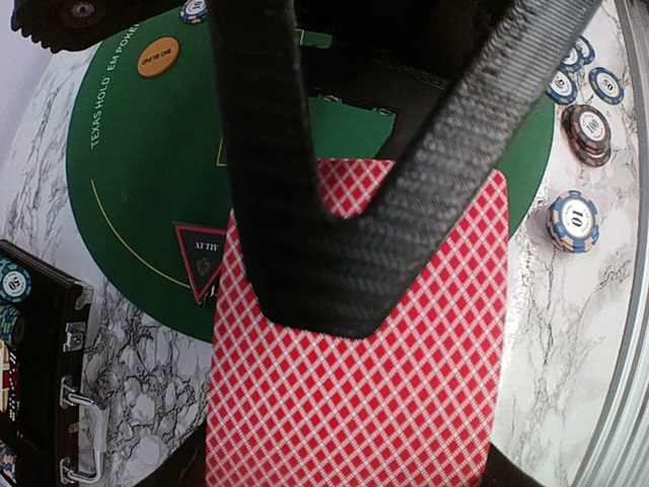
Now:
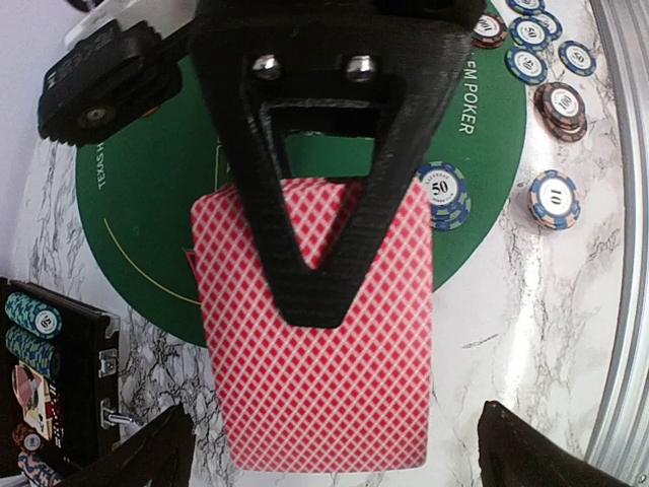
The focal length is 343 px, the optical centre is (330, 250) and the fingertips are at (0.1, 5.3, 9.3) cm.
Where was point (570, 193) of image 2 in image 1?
[591, 216]
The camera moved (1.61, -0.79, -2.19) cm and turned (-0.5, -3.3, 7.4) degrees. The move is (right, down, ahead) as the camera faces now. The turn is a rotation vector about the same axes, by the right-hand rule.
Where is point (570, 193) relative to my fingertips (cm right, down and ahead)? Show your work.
Match in image 1: (591, 216)
Lens distortion: too large to triangulate
Depth by eye: about 20.0 cm
Right of the camera: about 17.0 cm
Down from the camera: about -4.0 cm
Offset = (right, down, depth) - fingertips = (17.0, -4.0, 20.0) - (0.1, 5.3, 9.3) = (16.9, -9.3, 10.7) cm
Would the fingertips close on that exact spot? no
